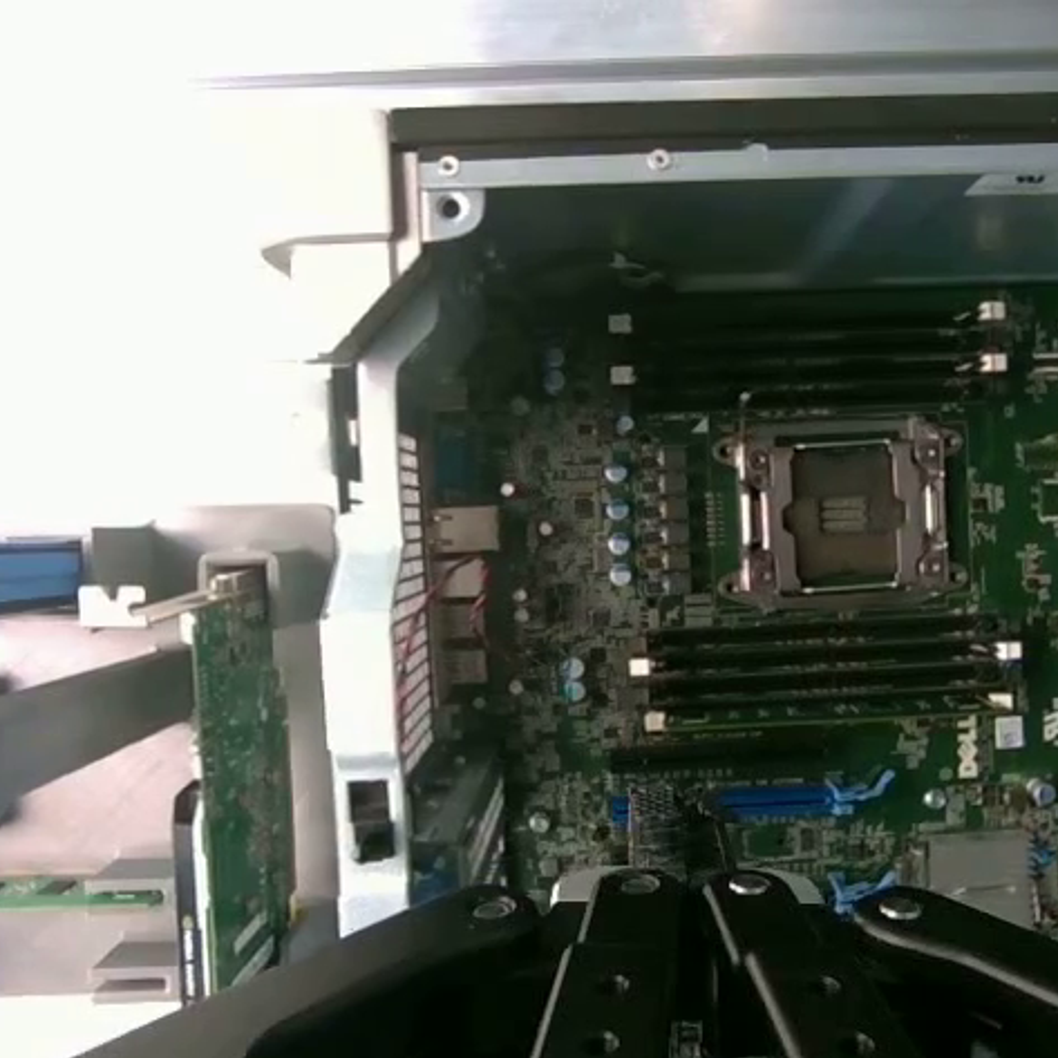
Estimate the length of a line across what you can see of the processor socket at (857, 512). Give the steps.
Actual size ≈ 8.3 cm
Edges: (741, 516), (944, 510)
Size in pixels = √((944 − 741)² + (516 − 510)²) = 203 px
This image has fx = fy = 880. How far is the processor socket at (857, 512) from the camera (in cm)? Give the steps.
Distance from the camera = focal length × actual size / size in pixels = 880 × 8.3 / 203 = 36.0 cm
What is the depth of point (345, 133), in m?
0.20
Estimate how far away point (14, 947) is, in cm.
36.9
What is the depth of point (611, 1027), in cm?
7.7
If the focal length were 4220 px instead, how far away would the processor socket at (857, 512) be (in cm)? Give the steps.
Distance from the camera = focal length × actual size / size in pixels = 4220 × 8.3 / 203 = 172.5 cm
